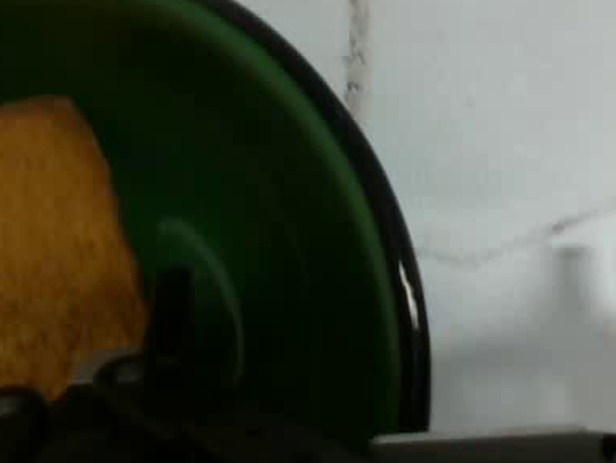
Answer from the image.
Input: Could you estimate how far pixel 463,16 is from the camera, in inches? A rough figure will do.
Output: approximately 9 inches
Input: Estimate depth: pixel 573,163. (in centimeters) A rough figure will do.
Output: approximately 22 centimeters
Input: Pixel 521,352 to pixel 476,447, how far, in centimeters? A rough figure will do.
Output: approximately 11 centimeters
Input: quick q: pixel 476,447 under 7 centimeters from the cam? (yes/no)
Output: no
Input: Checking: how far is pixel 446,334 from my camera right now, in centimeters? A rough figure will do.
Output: approximately 22 centimeters
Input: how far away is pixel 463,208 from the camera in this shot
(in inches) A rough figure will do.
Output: approximately 9 inches
